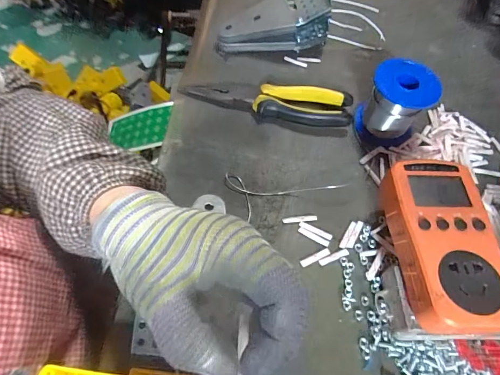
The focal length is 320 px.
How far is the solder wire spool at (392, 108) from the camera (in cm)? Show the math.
Opposite edges: (415, 61), (374, 147)
Real size across the line of sight ≈ 9.6 cm
Apparent size = √((415 - 374)² + (147 - 61)²) = 95 px
Distance from the camera = focal length · real size / apparent size = 320 · 9.6 / 95 = 32.3 cm
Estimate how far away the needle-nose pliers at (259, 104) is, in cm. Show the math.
Opposite edges: (182, 89), (351, 106)
Real size across the line of sight ≈ 18.5 cm
Apparent size = √((351 - 182)² + (106 - 89)²) = 170 px
Distance from the camera = focal length · real size / apparent size = 320 · 18.5 / 170 = 34.8 cm
